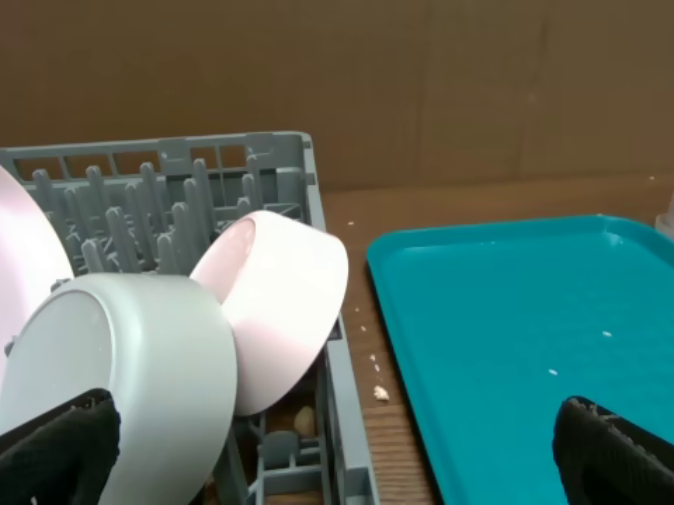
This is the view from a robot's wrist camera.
(1) to get to the rack at (348, 420), which way does the gripper go and how far on each axis
Use centimeters. A rough figure will do. Count left and down and forward as positive.
Solution: [0, 6, 5]
